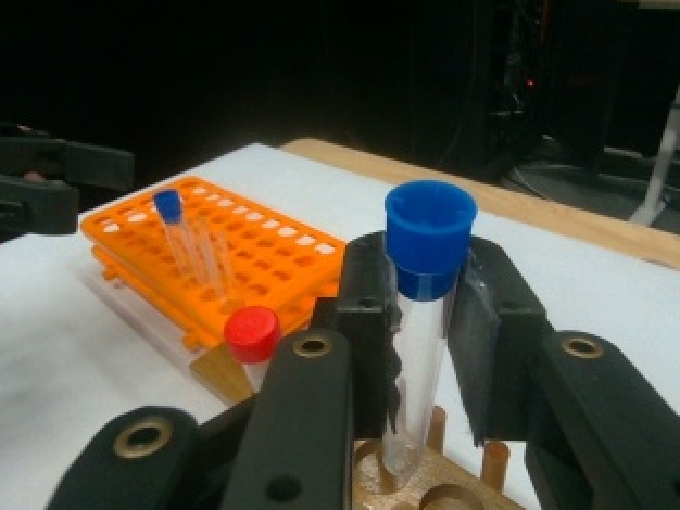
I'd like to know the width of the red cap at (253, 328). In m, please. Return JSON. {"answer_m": 0.018}
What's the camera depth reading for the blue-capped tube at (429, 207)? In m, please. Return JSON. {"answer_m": 0.076}
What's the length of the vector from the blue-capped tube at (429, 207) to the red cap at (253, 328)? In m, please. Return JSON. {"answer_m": 0.117}
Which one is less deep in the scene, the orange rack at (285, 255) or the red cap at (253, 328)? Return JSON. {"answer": "red cap"}
